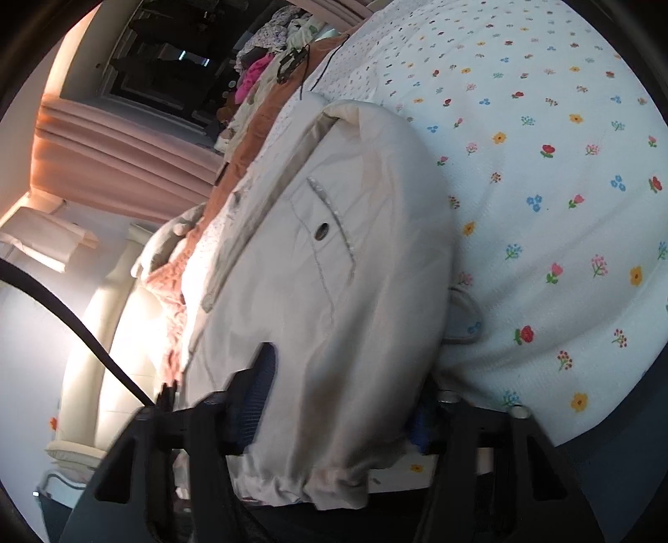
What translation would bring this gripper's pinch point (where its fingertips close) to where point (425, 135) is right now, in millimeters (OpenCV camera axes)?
(69, -143, 31)

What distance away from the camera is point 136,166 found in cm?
126.3

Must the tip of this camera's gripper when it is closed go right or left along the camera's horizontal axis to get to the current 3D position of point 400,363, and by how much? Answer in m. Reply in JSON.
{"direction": "right", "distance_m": 0.024}

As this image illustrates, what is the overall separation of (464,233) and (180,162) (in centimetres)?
177.9

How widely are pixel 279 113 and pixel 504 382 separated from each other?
835 mm

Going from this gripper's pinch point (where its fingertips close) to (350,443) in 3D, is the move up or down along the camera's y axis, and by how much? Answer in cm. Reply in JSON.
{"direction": "down", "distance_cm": 2.9}

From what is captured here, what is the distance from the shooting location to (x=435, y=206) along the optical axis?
0.377 feet

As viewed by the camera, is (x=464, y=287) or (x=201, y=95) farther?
(x=201, y=95)

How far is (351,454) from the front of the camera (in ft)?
0.300

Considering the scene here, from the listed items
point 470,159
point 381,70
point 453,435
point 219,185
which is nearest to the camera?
point 453,435

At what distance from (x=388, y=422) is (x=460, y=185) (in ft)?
0.415

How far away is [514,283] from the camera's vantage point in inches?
3.66

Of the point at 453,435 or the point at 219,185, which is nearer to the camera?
the point at 453,435

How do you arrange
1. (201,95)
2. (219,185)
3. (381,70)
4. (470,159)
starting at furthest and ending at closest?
(201,95) > (219,185) > (381,70) > (470,159)

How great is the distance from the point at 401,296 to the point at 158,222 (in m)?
2.074

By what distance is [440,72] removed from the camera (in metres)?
0.166

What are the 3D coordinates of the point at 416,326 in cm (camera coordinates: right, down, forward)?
(3.3, 1.7, 9.3)

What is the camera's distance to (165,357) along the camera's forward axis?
103.2cm

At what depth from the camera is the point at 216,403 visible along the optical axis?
0.077m

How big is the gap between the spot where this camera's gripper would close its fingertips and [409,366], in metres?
0.051

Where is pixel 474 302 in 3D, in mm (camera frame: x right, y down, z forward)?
(67, 10, 108)

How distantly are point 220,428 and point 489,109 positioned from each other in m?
0.220

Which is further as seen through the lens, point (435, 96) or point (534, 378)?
point (435, 96)

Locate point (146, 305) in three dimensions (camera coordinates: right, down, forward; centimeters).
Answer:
(-118.2, 16.2, 138.0)

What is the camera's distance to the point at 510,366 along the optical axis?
0.090 m

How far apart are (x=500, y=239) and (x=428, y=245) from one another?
0.125ft

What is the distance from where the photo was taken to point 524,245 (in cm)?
9.2
